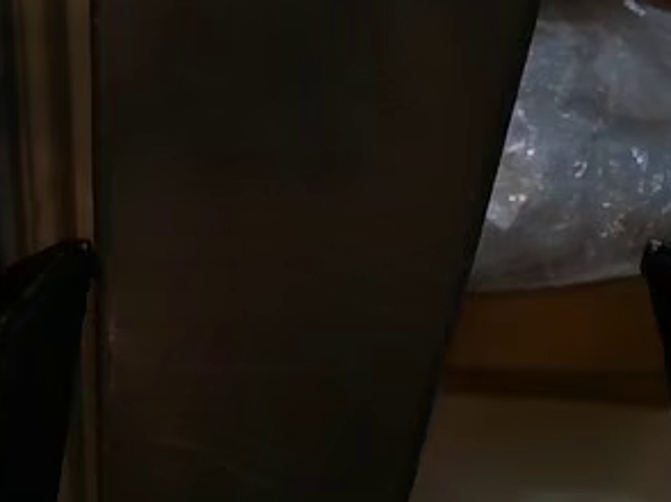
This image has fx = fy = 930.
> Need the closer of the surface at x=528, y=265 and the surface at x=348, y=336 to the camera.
The surface at x=348, y=336.
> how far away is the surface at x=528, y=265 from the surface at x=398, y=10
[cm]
85.1cm.
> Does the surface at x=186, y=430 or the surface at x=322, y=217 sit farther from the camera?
The surface at x=186, y=430.
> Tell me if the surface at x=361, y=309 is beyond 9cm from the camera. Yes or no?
Yes.
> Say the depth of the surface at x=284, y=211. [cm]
12.1cm.
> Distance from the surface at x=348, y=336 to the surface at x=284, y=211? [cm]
2.5cm.
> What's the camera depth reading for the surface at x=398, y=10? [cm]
10.4cm.
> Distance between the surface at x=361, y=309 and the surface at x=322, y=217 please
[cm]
1.7cm.
